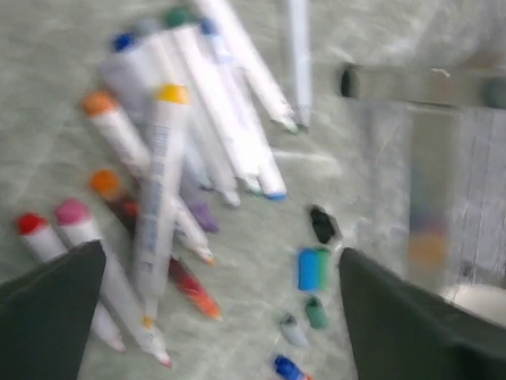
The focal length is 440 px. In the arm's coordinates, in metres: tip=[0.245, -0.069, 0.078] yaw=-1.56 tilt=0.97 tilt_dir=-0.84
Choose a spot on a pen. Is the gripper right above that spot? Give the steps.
Pen: pixel (105, 183)
Going straight down, the gripper lands at: (114, 211)
Error right in the image ≈ -0.003 m
Error up in the image ≈ 0.013 m
Image right, in the arm's axes = (cos(yaw), sin(yaw)) = (cos(-1.56), sin(-1.56)) = (0.011, -1.000)
Image up, in the arm's axes = (-sin(yaw), cos(yaw)) = (1.000, 0.011)
Move = error right * image right + error up * image up = -0.003 * (0.011, -1.000) + 0.013 * (1.000, 0.011) = (0.013, 0.003) m
New position = tip + move = (0.245, -0.069) + (0.013, 0.003) = (0.258, -0.066) m
Distance to move = sqrt(0.013^2 + 0.003^2) = 0.013 m
Lined up (within 0.02 m)? 0.013 < 0.02, so yes
